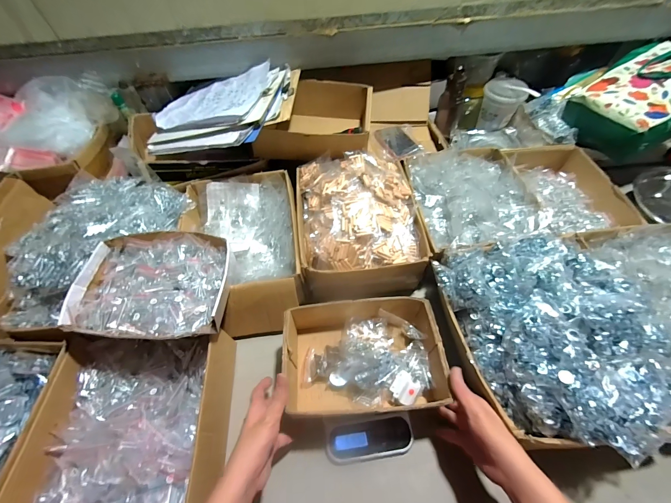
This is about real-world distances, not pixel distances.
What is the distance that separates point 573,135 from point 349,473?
3.107 feet

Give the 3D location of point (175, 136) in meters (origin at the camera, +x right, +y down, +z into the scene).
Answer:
(-0.383, -0.275, 0.688)

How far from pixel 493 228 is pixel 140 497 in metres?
0.754

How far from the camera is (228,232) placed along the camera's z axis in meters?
0.685

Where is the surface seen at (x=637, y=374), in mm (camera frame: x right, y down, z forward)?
(401, 163, 383)

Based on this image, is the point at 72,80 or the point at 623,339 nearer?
the point at 623,339

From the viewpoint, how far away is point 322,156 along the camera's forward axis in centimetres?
69.6

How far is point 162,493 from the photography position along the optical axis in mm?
413

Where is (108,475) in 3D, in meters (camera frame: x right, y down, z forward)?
(-0.333, 0.329, 0.422)

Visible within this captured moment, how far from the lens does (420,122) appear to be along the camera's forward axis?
0.847 metres

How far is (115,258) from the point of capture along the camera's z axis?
0.514 meters

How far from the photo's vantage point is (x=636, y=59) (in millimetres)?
757

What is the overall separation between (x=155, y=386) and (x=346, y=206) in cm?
46.9

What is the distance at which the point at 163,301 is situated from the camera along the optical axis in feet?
1.551

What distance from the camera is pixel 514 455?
0.353 m

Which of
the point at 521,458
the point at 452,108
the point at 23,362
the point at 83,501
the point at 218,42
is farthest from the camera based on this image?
the point at 452,108

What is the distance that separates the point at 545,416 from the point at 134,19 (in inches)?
42.52

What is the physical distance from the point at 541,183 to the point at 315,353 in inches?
29.05

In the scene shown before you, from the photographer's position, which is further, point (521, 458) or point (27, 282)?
point (27, 282)

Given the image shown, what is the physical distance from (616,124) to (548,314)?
623 mm

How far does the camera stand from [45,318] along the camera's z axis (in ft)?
1.693

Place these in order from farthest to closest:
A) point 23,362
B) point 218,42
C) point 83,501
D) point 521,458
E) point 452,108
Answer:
point 452,108
point 218,42
point 23,362
point 83,501
point 521,458
